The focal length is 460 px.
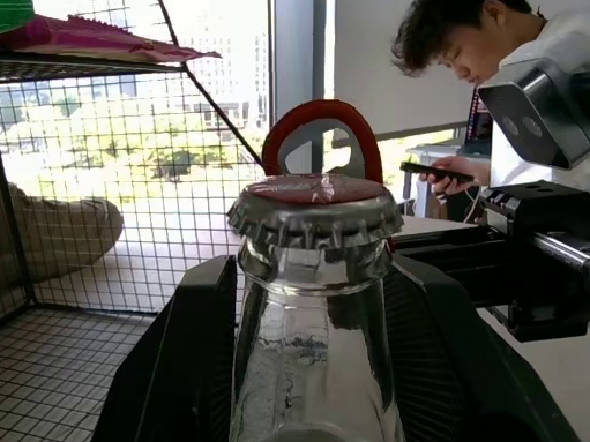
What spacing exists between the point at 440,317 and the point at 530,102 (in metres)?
0.10

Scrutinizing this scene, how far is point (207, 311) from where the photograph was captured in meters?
0.08

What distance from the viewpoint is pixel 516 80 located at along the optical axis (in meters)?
0.15

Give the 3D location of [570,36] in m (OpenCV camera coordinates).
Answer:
(0.087, -0.059, 0.152)

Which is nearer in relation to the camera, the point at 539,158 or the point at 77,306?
the point at 539,158

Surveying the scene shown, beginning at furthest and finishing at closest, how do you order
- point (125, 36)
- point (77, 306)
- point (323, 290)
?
point (77, 306)
point (125, 36)
point (323, 290)

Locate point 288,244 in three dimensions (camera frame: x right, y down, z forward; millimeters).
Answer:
(-1, 4, 75)

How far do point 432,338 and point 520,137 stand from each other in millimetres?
121

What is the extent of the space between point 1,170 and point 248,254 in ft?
1.31

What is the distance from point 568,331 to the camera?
16.8 cm

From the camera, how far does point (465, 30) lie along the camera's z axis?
35.83 inches

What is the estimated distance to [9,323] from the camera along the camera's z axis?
371 millimetres

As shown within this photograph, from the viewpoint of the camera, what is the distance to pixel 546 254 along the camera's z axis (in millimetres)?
159

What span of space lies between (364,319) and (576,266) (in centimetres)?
9.4

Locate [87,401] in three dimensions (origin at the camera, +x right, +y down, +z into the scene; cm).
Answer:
(-13.2, 11.5, 27.7)

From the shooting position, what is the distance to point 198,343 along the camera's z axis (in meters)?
0.07

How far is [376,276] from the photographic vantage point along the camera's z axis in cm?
8.1

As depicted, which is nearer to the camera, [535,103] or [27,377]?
[535,103]

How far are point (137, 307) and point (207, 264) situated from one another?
0.34 meters

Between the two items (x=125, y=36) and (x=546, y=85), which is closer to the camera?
(x=546, y=85)

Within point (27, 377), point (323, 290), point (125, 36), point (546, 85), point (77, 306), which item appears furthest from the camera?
point (77, 306)

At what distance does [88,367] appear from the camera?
31.3cm

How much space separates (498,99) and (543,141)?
21 millimetres
